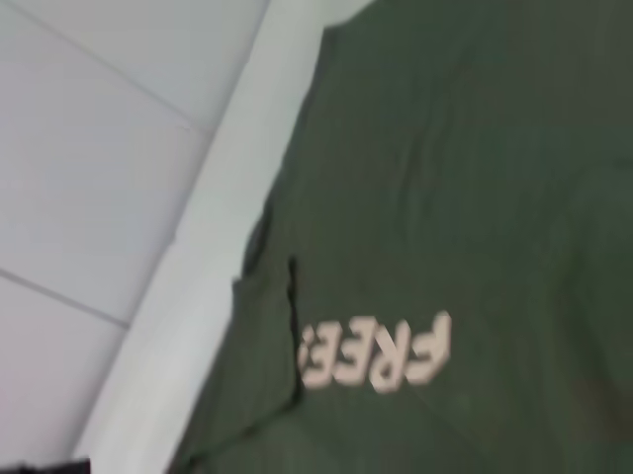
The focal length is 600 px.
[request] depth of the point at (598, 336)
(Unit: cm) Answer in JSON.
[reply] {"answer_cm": 29.0}
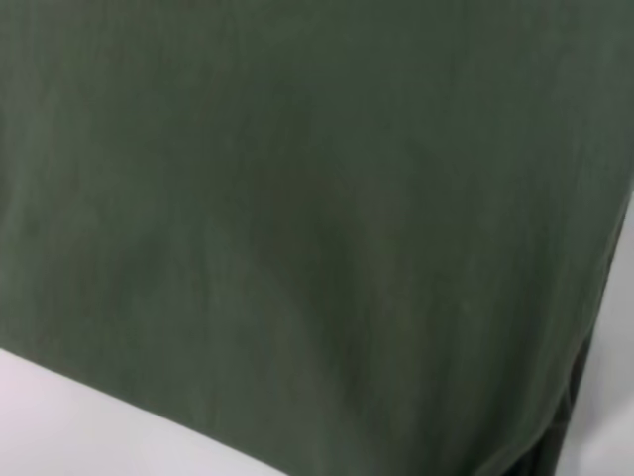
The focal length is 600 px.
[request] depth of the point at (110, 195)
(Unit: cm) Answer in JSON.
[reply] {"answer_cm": 24.7}
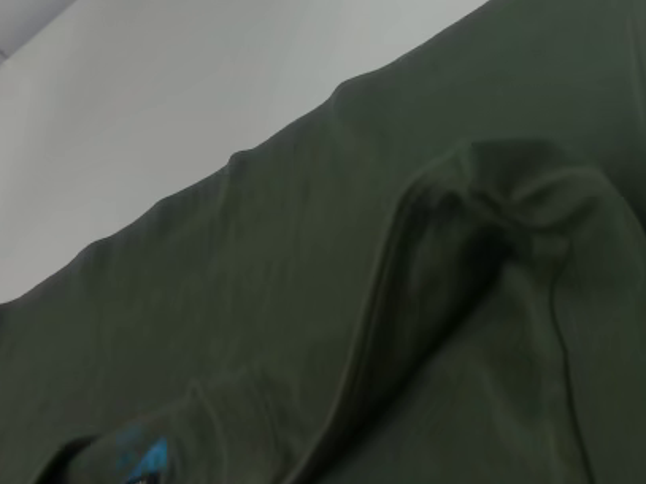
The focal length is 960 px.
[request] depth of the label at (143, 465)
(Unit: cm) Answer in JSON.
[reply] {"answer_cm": 42.6}
